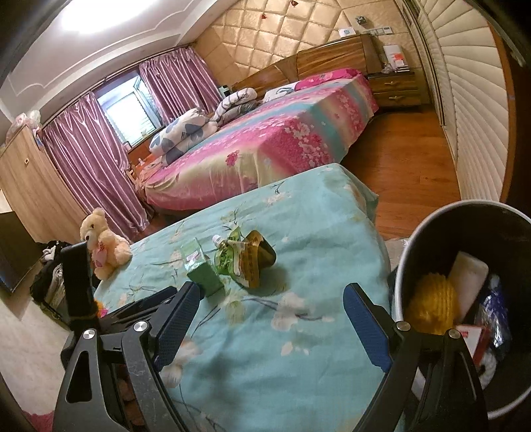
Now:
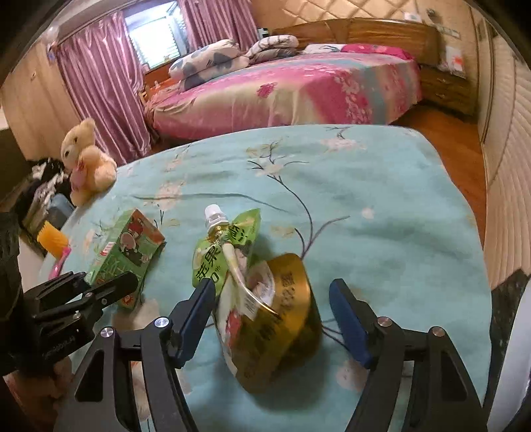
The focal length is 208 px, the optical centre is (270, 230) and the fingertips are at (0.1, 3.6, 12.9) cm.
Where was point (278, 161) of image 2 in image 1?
[239, 221]
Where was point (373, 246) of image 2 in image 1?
[288, 256]
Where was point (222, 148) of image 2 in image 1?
[206, 219]
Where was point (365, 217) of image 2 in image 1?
[283, 242]
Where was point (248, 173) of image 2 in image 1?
[224, 234]
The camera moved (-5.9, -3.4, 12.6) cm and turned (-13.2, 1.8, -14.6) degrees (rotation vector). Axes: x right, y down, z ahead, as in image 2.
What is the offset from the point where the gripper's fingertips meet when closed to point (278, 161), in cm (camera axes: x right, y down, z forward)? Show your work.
Same point in image 1: (239, 221)
Lens distortion: small
With the camera's turn undone = (239, 221) rotated by (13.2, -1.8, 14.6) degrees = (241, 163)
Shift in x = 241 − 278 = -37 px
Pixels from centre = 241 − 270 = -29 px
Depth = (focal length × move right − pixels from centre × move ahead) / shift = (208 × (-5.9) − (-29) × 12.6) / (-37) = (-1227.2 − (-365.4)) / (-37) = -861.8 / (-37) = 23.3 cm
Right of the camera ≈ 0.9 cm
Down from the camera ≈ -8.1 cm
From the fingertips = (right, down, depth) − fingertips = (0.9, -8.1, 23.3) − (0.1, 3.6, 12.9) = (0.8, -11.7, 10.4) cm
Between the fingers? no
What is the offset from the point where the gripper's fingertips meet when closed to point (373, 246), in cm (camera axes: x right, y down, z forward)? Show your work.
Same point in image 1: (288, 256)
Lens distortion: too large to triangulate
Depth by eye ≈ 13.0 cm
Right of the camera ≈ 7.1 cm
Down from the camera ≈ 1.1 cm
From the fingertips = (right, down, depth) − fingertips = (7.1, 1.1, 13.0) − (0.1, 3.6, 12.9) = (7.0, -2.5, 0.1) cm
Between the fingers? no
